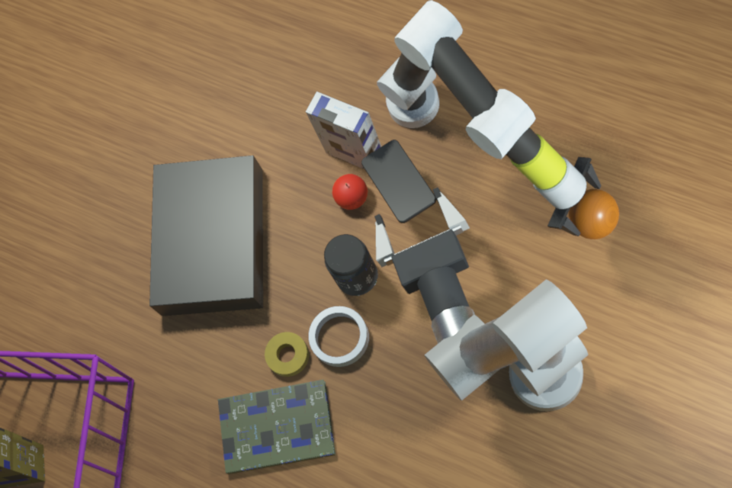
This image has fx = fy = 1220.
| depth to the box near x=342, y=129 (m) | 1.98 |
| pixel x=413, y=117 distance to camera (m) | 2.11 |
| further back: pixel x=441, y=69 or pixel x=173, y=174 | pixel x=173, y=174 |
